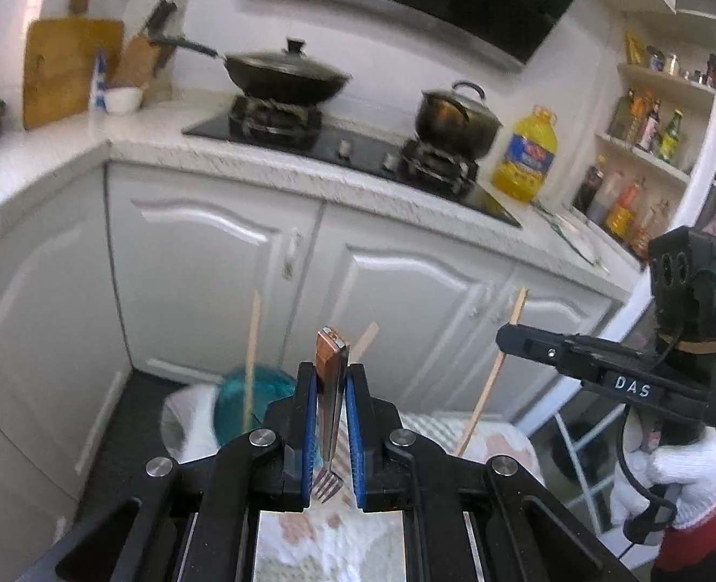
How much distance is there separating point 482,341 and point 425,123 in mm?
579

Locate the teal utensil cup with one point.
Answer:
[259,412]

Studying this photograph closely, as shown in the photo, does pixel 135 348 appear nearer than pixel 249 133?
No

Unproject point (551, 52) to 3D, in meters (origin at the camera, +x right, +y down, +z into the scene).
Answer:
(0.726, -0.853, 0.822)

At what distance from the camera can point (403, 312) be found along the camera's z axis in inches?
29.88

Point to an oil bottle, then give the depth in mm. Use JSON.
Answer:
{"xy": [525, 155], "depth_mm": 942}

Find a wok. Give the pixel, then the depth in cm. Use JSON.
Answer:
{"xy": [287, 73], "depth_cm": 59.2}

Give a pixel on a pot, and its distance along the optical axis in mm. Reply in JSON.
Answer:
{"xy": [457, 117], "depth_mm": 691}

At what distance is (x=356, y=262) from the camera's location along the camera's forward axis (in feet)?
2.194

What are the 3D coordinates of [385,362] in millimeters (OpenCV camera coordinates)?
(73, 188, 862)

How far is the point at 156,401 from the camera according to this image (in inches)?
32.60

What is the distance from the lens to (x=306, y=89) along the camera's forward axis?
0.648 m

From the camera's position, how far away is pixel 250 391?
326 mm

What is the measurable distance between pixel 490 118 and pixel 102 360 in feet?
3.732

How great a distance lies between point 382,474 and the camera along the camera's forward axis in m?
0.071

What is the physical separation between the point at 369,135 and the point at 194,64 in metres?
0.641

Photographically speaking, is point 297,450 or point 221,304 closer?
point 297,450

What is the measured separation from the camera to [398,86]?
940mm

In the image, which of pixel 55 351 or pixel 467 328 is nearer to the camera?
pixel 55 351

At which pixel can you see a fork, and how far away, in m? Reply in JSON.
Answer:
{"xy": [330, 406], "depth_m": 0.122}

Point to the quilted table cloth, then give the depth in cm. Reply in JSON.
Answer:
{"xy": [327, 563], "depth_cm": 29.4}

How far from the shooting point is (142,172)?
1.658 feet

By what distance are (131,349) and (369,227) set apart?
75.8cm
